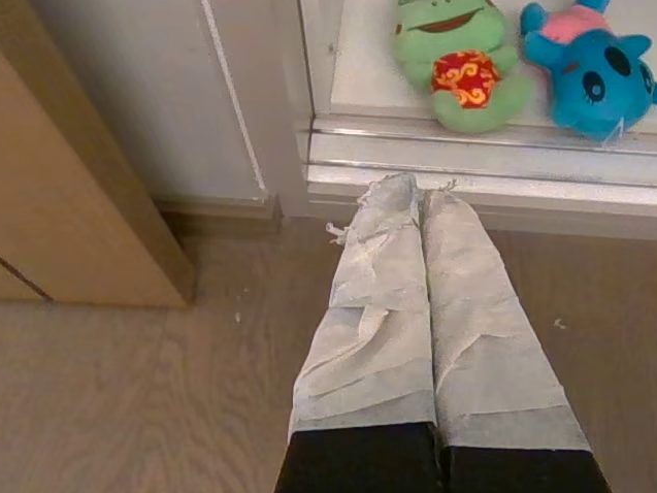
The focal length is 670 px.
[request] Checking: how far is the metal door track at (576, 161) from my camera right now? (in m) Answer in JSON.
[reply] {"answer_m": 0.741}
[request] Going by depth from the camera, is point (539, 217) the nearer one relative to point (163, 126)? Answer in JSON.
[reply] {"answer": false}
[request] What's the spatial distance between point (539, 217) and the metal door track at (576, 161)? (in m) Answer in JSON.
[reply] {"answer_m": 0.074}
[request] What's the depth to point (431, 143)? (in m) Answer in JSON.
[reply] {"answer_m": 0.758}
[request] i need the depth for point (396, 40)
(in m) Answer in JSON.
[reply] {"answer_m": 0.745}
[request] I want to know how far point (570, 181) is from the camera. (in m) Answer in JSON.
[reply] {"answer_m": 0.737}
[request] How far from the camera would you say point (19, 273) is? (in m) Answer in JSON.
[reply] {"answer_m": 0.667}
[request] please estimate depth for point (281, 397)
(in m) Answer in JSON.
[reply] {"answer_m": 0.725}
